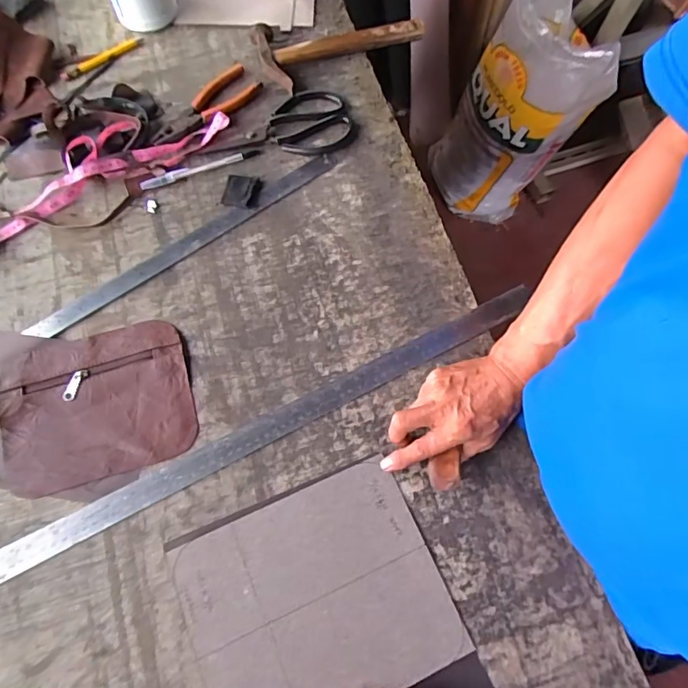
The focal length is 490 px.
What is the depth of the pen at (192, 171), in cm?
61.6
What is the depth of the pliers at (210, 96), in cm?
64.8
